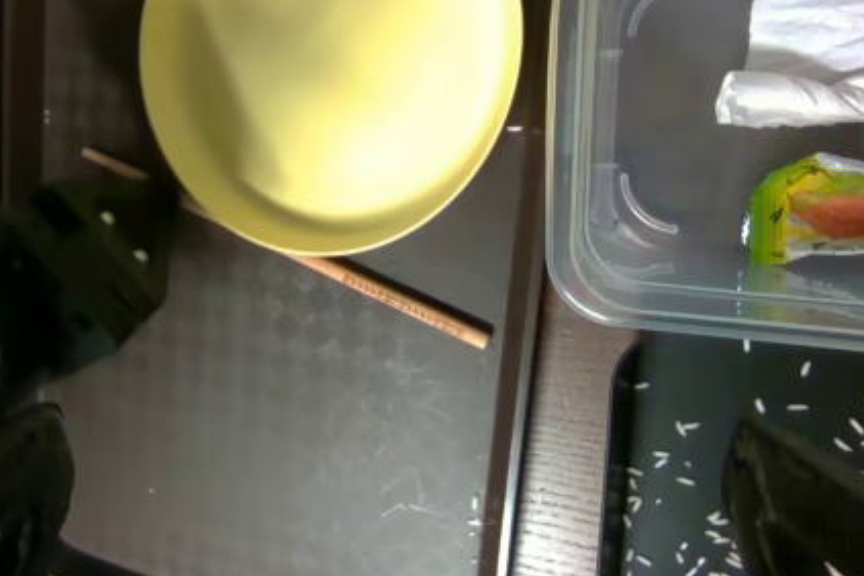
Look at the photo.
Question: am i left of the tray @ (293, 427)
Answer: No

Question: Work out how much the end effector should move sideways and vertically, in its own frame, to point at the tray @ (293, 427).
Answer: 5.0 cm left, 16.1 cm down

